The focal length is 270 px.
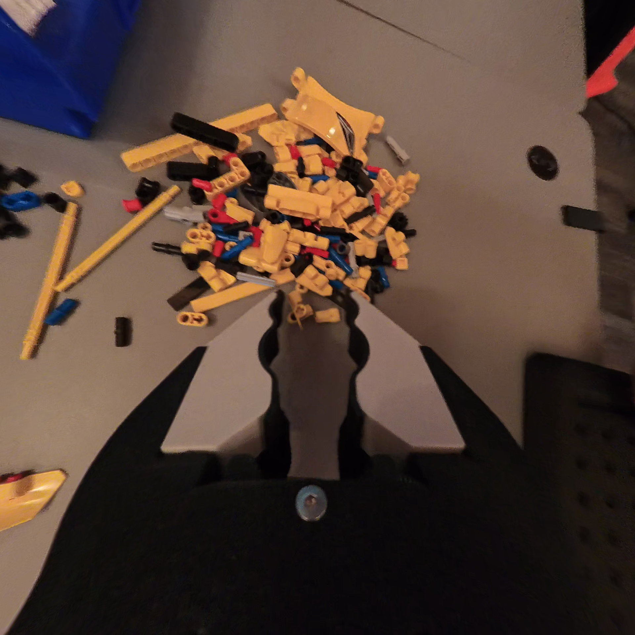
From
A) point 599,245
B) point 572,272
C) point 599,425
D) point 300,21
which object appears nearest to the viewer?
point 599,425

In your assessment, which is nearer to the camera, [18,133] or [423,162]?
[18,133]

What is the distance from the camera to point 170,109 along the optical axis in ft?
0.576

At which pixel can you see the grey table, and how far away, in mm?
(464, 275), 208 mm

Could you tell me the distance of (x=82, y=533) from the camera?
49 millimetres

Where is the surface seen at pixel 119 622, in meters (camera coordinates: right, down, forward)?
(-0.028, 0.043, 0.037)

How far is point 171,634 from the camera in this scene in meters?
0.036

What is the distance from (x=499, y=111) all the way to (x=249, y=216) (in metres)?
0.263

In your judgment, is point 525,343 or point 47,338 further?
point 525,343

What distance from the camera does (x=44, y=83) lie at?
12.1 centimetres

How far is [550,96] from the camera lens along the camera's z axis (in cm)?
26.9

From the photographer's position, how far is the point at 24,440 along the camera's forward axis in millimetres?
131

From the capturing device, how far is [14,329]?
0.138 m

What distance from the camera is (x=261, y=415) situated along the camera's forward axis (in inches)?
2.74

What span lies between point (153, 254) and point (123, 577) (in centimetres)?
15.7

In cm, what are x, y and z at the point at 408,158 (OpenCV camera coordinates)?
(7.0, -12.1, 20.4)

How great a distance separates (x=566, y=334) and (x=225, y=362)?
27.3 cm
